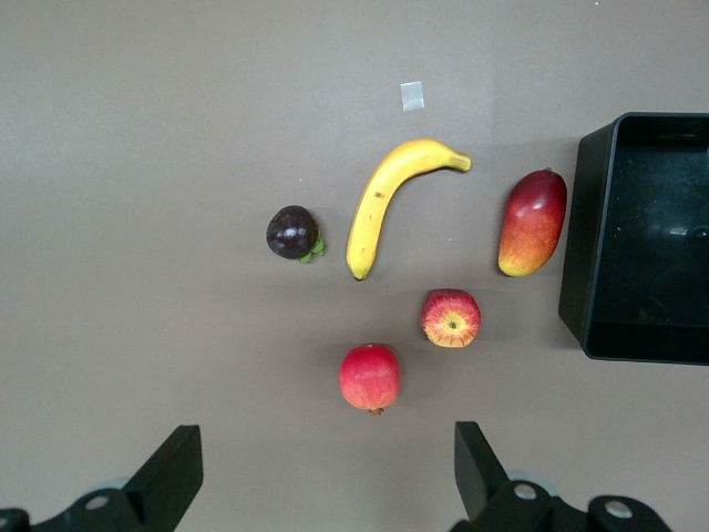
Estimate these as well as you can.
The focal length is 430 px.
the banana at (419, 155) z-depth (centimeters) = 47
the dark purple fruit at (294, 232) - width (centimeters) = 6
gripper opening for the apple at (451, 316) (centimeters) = 6
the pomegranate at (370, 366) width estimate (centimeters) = 7
